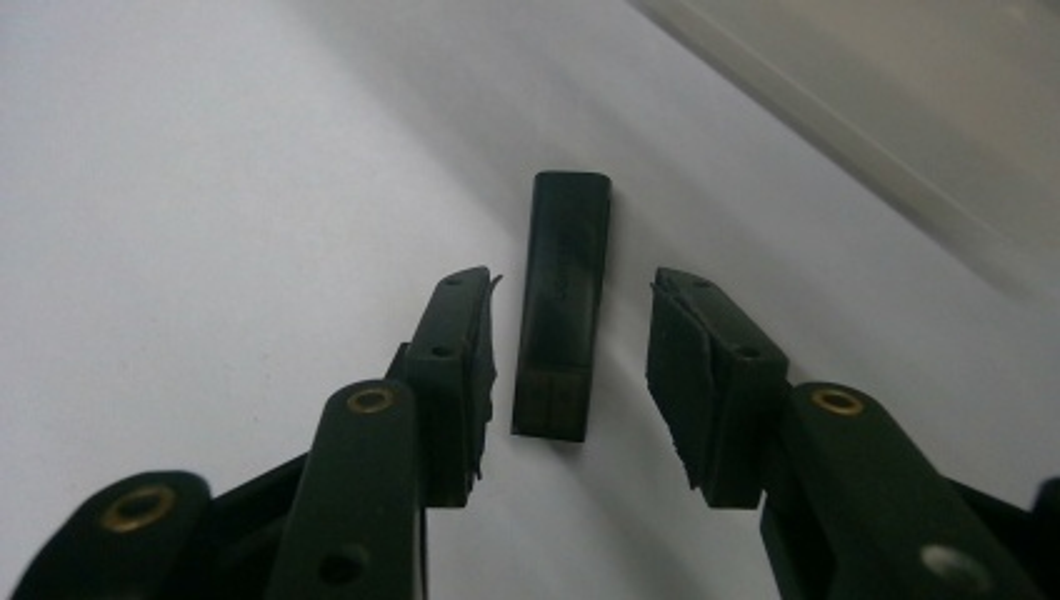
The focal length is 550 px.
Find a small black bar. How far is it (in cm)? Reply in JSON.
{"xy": [563, 306], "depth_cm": 11.9}
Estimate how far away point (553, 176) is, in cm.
12.6
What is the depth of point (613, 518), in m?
0.116
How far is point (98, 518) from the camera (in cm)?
5.2
